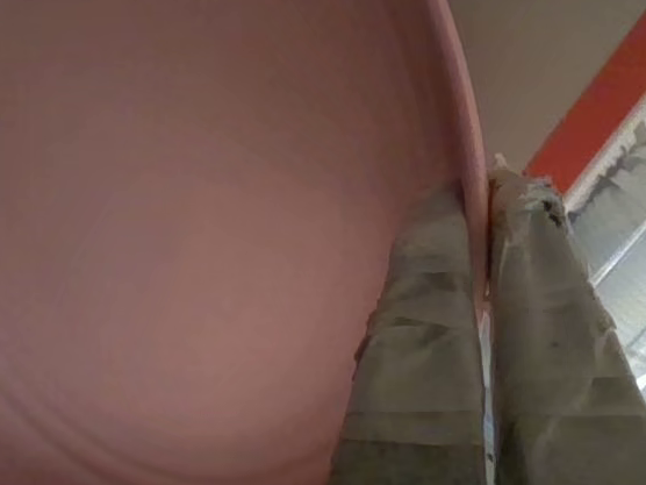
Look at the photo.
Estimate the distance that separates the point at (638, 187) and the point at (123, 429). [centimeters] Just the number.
24.7
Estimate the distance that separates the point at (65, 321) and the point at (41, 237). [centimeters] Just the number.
2.3
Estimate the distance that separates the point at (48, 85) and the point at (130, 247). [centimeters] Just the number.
4.6
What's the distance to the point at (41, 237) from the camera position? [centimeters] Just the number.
21.2
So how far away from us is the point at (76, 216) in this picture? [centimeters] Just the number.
20.5
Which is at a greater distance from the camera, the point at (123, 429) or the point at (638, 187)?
point at (638, 187)
